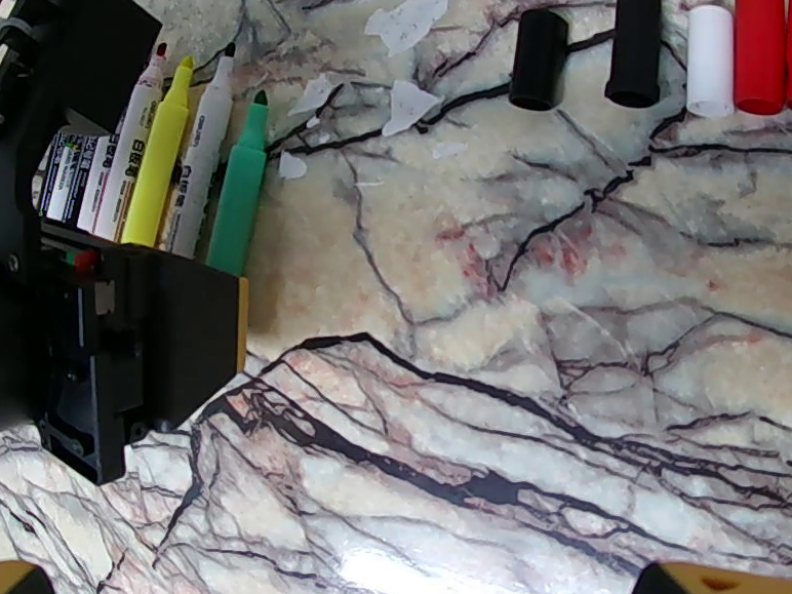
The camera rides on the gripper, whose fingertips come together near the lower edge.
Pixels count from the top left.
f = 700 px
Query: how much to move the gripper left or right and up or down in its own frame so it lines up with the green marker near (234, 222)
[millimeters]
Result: left by 49 / down by 42
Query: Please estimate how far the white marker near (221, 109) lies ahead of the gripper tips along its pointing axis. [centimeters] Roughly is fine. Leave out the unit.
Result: 23
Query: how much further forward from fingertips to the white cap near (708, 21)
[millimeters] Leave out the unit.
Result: 125
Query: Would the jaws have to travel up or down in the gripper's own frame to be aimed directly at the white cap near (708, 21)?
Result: up
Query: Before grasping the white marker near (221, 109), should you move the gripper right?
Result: no
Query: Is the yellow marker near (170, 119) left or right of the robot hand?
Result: left
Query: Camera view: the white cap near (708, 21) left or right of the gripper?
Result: right
